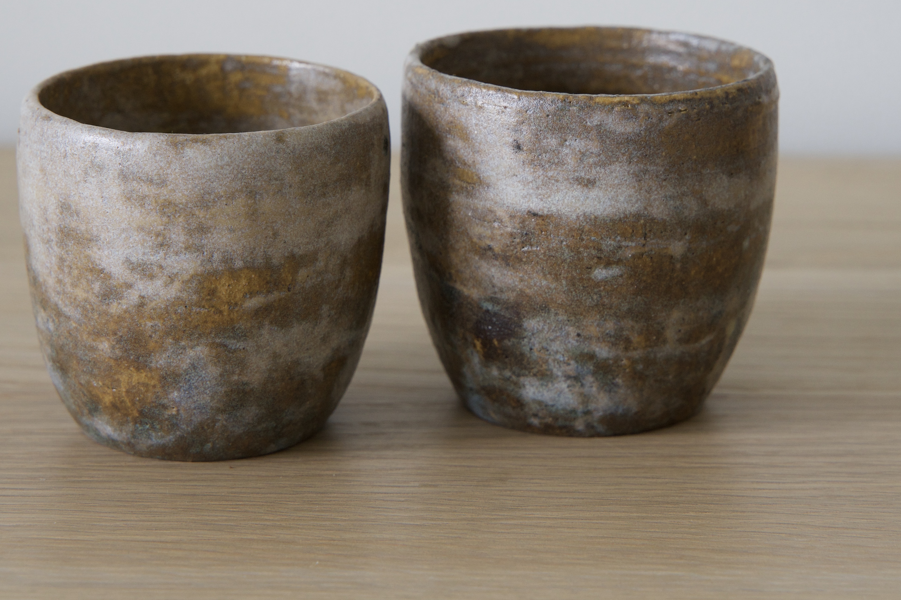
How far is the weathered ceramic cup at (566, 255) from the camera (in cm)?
67.5
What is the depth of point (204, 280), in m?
0.62
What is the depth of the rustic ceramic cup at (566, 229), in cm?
67.5
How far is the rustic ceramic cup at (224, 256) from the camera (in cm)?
65.4
